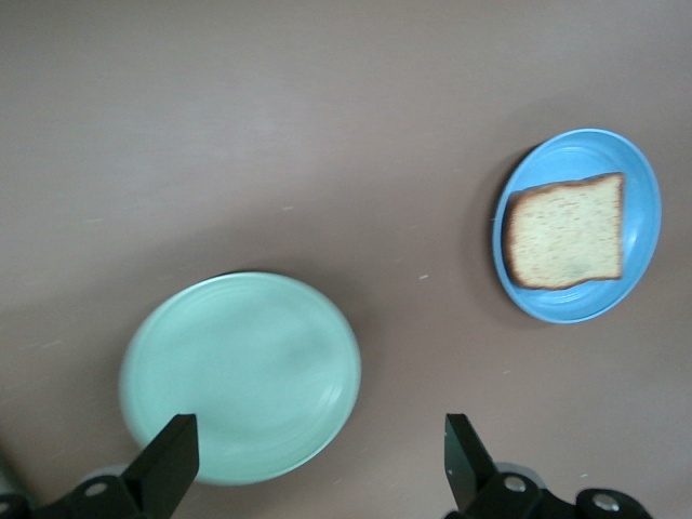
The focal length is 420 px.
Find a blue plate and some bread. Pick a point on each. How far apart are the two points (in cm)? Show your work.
Blue plate: at (637, 233), depth ≈ 46.7 cm
Bread: at (567, 233), depth ≈ 43.2 cm
Difference across the image ≈ 9.8 cm
Depth difference = 46.7 − 43.2 = 3.5 cm
Straight-line distance = √(difference across the image² + depth difference²) = √(9.8² + 3.5²) = 10.4 cm
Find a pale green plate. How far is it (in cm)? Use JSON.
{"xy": [239, 374], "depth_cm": 39.1}
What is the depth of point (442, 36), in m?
0.39
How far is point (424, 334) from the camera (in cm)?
43.8
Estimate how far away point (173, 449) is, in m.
0.13
